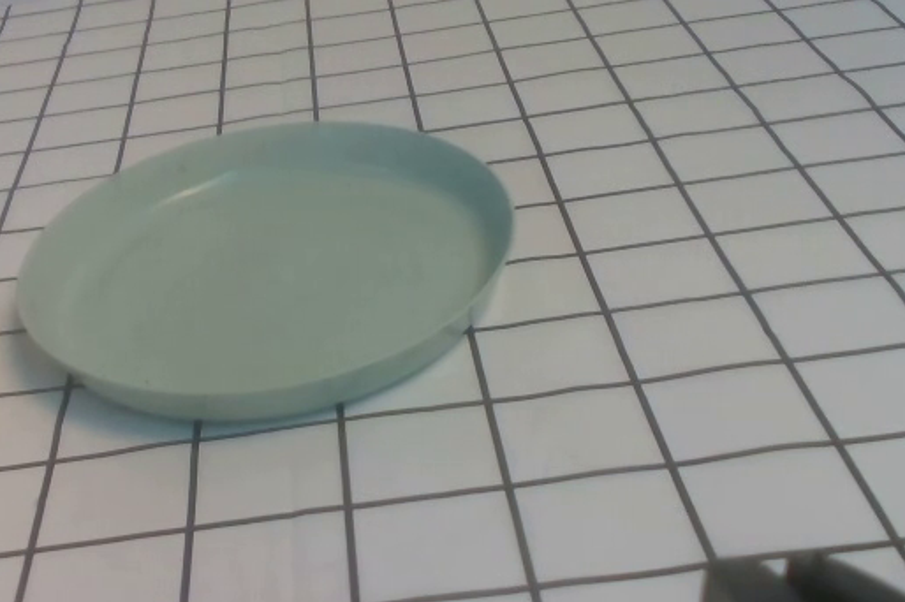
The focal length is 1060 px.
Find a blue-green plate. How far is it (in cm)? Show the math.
Position in the image: (270, 271)
Edges: (20, 311), (511, 235)
Size in the image = √((511 − 20)² + (311 − 235)²) = 497 px
Physical size ≈ 18.3 cm
Distance from the camera = focal length × physical size / size in the image = 1060 × 18.3 / 497 = 39.0 cm
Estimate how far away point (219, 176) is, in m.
0.471
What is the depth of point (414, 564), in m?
0.304
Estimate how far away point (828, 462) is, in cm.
31.6
